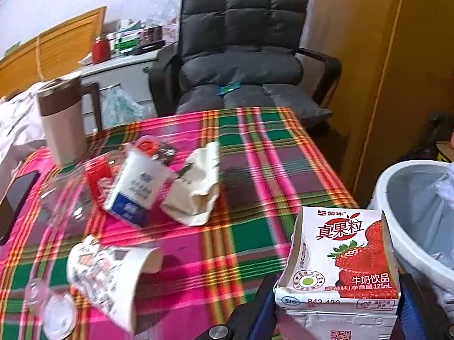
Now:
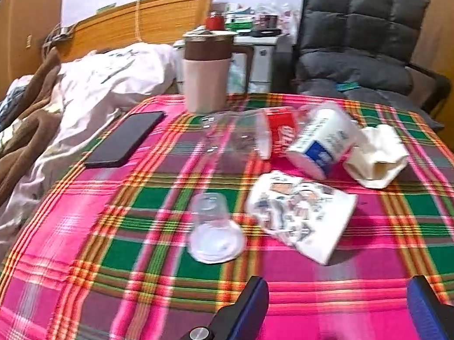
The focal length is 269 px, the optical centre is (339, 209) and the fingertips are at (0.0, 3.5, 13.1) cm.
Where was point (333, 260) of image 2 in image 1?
[141, 327]
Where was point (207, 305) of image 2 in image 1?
out of view
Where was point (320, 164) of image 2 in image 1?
[127, 218]
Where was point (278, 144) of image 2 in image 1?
[101, 198]
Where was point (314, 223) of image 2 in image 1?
[112, 294]
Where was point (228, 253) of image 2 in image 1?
[66, 328]
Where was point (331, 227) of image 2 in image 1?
[123, 298]
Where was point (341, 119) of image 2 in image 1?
[143, 160]
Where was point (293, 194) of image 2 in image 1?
[93, 265]
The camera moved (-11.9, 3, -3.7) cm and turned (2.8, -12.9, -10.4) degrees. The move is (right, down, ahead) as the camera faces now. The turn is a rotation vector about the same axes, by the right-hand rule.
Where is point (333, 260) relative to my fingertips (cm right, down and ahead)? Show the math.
Match in image 1: (141, 327)
Lens distortion: too large to triangulate
Depth by eye ≈ 20.6 cm
Right of the camera = (x - centre x) * depth / focal length = (333 - 339) * 20.6 / 269 = -0.5 cm
Down from the camera = (y - centre y) * depth / focal length = (260 - 209) * 20.6 / 269 = 3.9 cm
From the fingertips = (right, down, depth) - fingertips = (-0.5, 3.9, 20.6) - (0.0, 3.5, 13.1) = (-0.5, 0.4, 7.5) cm
Between the fingers? no
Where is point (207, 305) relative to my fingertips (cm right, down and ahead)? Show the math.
Match in image 1: out of view, so can't triangulate
Depth by eye ≈ 15.5 cm
Right of the camera ≈ -8.8 cm
Down from the camera ≈ 6.4 cm
From the fingertips = (right, down, depth) - fingertips = (-8.8, 6.4, 15.5) - (0.0, 3.5, 13.1) = (-8.8, 2.9, 2.4) cm
Between the fingers? no
